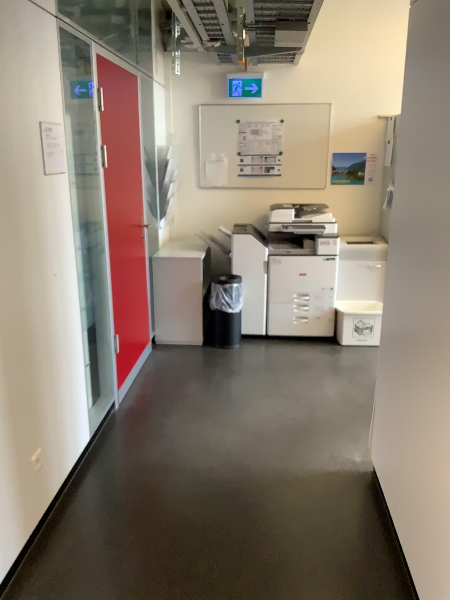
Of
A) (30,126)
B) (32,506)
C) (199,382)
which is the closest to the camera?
(30,126)

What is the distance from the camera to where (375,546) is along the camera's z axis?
2096mm

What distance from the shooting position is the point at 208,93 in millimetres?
4609

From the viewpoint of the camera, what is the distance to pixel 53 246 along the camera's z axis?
2227 mm

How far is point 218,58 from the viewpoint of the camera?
4.28 metres

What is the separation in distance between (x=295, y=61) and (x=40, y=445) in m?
3.76

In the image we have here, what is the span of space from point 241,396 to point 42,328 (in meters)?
1.67

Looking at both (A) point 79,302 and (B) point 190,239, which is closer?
(A) point 79,302

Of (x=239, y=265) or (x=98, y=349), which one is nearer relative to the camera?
(x=98, y=349)

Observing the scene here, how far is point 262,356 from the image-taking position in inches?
163

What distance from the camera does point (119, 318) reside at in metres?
3.40

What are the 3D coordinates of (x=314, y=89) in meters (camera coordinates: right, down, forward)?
(0.81, -1.83, 4.52)

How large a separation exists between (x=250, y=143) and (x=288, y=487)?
10.5 feet

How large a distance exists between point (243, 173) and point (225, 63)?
97cm

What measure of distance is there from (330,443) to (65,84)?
7.76 feet

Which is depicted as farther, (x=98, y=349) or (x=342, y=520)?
(x=98, y=349)

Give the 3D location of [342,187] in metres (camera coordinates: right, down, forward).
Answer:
(1.10, -0.99, 4.72)

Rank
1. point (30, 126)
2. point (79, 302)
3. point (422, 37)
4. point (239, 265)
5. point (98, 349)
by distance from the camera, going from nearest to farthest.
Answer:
point (422, 37), point (30, 126), point (79, 302), point (98, 349), point (239, 265)

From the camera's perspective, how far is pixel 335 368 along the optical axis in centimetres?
390

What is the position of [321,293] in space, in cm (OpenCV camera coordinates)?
(83, 0, 434)

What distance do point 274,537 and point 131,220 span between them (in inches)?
86.4

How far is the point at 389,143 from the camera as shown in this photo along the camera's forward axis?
4.61 metres

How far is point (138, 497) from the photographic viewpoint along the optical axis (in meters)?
2.40
